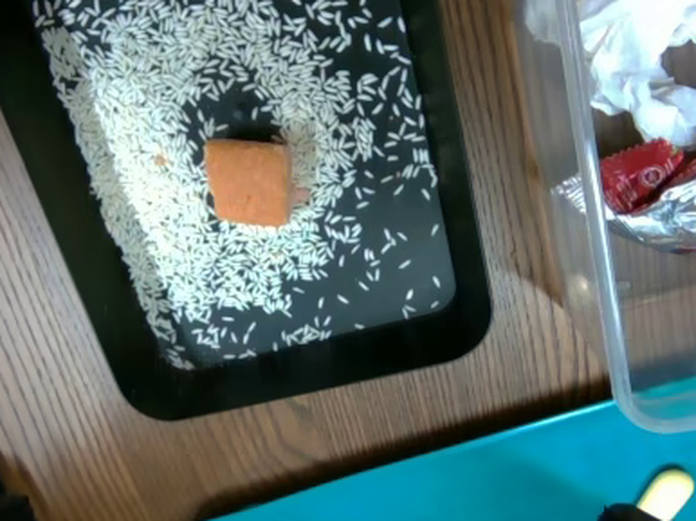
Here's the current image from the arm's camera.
[INFO] required jaw opening for the orange cube: 37 mm
[INFO] the black tray-the orange cube closer to camera: the orange cube
